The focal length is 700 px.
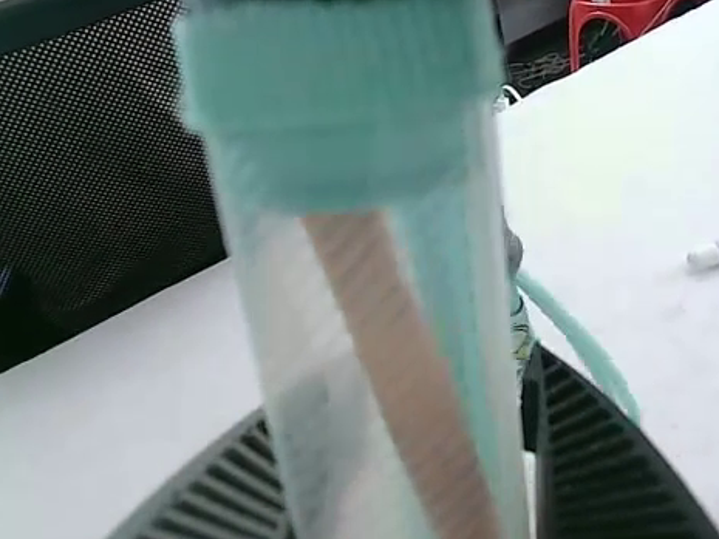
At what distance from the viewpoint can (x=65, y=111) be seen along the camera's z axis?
66.8 cm

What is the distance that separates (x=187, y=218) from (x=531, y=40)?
2063 millimetres

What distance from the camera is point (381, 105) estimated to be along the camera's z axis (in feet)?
0.290

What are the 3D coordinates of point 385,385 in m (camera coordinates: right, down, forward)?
(0.004, 0.017, 0.106)

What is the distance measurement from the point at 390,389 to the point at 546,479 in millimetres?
42

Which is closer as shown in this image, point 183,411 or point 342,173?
point 342,173

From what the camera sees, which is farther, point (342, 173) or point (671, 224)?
point (671, 224)

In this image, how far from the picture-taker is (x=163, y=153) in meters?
0.721

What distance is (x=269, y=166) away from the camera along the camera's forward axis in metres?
0.095

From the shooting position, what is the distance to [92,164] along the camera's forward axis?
2.318 feet

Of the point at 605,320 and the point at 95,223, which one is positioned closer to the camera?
the point at 605,320

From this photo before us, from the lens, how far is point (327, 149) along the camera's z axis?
0.092 metres

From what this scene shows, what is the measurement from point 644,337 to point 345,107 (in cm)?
27.6

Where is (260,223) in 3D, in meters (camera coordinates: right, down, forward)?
(-0.014, -0.007, 0.100)

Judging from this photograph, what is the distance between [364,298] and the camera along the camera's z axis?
101mm

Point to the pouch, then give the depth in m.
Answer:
[344, 111], 0.089 m

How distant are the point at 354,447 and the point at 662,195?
1.159 feet

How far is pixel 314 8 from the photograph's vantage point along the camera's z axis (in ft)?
0.282
